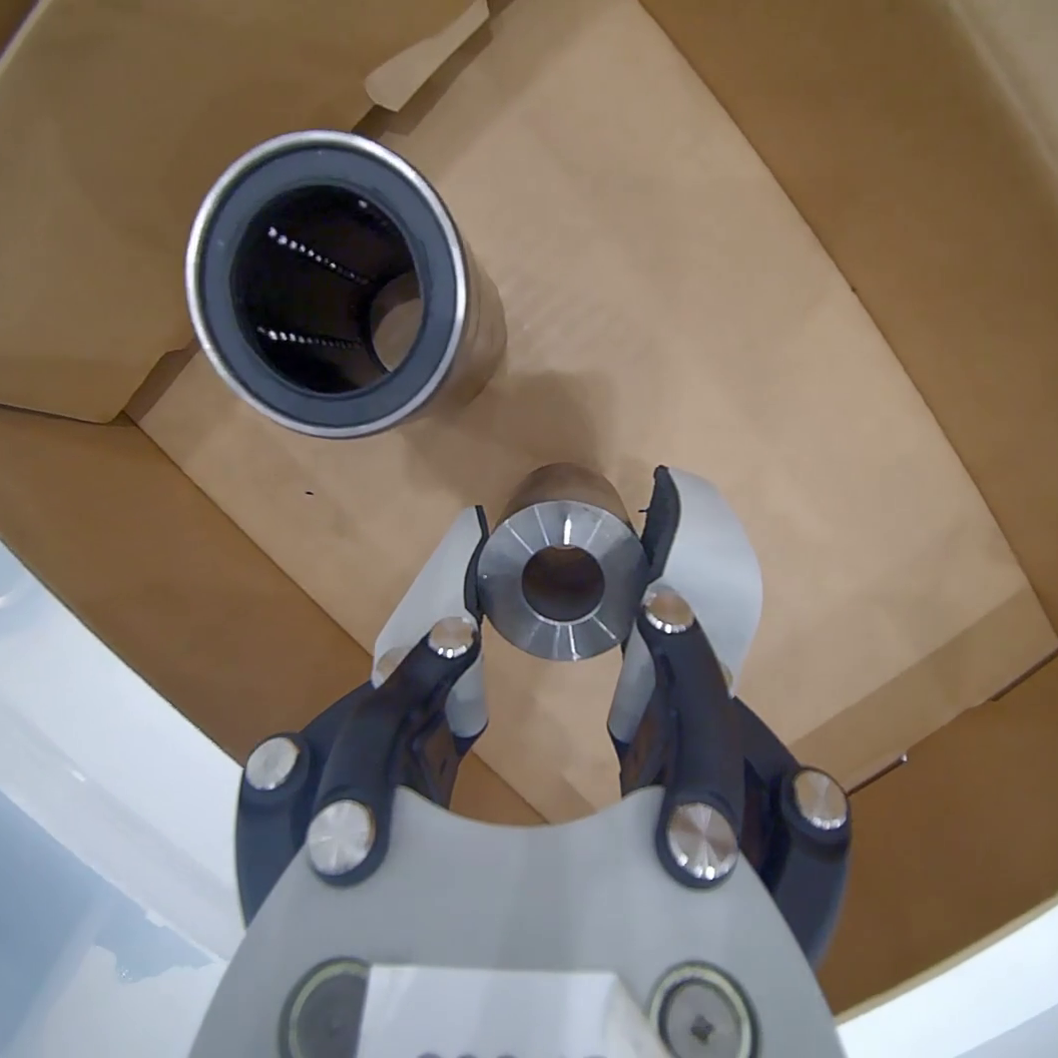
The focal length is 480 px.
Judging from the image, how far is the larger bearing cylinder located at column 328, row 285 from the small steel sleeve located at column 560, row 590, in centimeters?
8.9
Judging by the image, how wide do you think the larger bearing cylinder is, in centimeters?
4.9
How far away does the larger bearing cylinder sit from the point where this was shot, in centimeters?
11.1
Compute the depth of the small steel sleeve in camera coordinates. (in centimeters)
10.9
